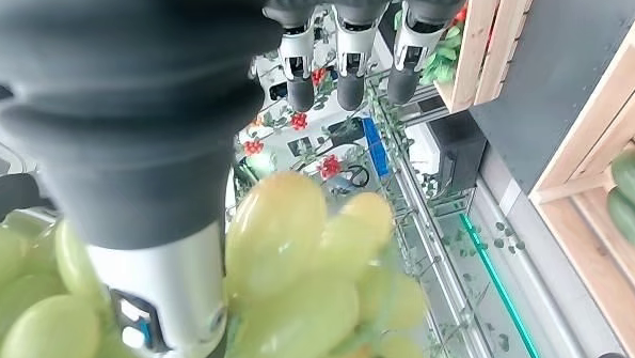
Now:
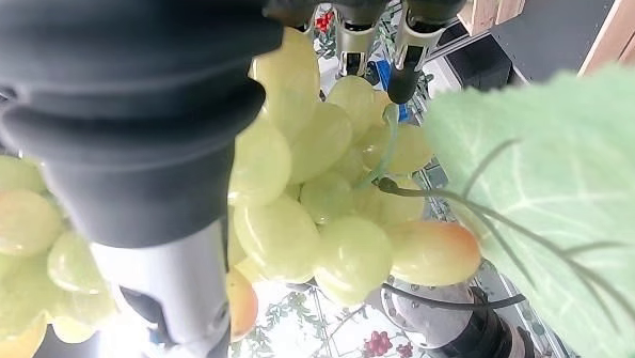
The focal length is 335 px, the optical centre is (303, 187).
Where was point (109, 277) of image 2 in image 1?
on the gripper
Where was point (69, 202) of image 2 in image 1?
on the gripper
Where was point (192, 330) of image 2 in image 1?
on the gripper
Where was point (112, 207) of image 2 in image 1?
on the gripper
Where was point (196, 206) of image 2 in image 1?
on the gripper
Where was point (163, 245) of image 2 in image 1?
on the gripper
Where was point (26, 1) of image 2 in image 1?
on the gripper
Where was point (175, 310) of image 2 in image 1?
on the gripper
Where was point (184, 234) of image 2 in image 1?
on the gripper
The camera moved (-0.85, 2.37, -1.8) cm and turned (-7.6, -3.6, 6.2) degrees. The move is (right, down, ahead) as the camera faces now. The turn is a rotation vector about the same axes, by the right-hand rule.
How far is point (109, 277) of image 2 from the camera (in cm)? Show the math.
In image 1: it moves with the camera, so can't triangulate
Depth by eye ≈ 7.0 cm
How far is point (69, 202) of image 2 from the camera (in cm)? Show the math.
In image 1: it moves with the camera, so can't triangulate
Depth by eye ≈ 6.0 cm
